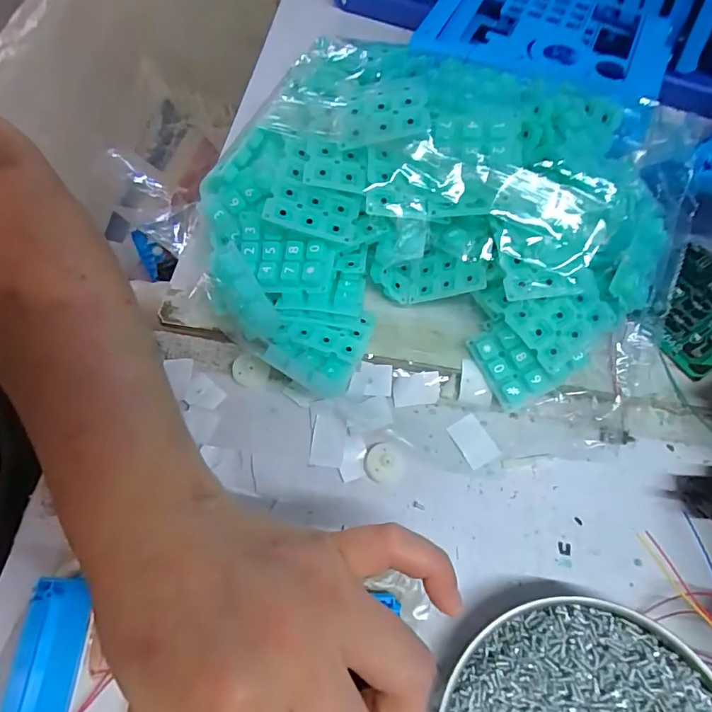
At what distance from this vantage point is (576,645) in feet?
0.72

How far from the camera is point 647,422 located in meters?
0.29

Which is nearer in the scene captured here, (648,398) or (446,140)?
(446,140)

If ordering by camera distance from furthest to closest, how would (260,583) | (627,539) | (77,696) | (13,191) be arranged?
(627,539) → (13,191) → (77,696) → (260,583)

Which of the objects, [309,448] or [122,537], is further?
[309,448]

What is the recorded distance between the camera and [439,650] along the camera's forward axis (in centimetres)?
24.7

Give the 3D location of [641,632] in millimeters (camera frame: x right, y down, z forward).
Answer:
(135, 131, 225)

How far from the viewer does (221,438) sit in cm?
29.3

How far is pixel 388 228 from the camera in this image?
0.28 metres

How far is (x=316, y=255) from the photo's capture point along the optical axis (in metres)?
0.27

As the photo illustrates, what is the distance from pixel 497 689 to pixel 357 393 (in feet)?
0.54

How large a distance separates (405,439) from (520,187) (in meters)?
0.15

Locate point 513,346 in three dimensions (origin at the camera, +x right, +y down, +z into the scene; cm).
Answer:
(9.3, -0.6, 28.2)

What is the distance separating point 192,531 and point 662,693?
8.53 inches

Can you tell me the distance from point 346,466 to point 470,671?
0.12 meters

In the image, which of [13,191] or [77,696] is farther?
[13,191]

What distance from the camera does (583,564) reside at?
0.857 feet

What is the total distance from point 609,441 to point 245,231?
25.1cm

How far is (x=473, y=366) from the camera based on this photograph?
0.974 feet

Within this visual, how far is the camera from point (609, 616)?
228mm

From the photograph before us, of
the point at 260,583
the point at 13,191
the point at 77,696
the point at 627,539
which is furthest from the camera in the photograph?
the point at 627,539

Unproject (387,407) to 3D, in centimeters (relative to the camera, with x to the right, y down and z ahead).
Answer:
(2.0, 3.2, 29.8)

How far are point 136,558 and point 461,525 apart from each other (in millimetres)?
173
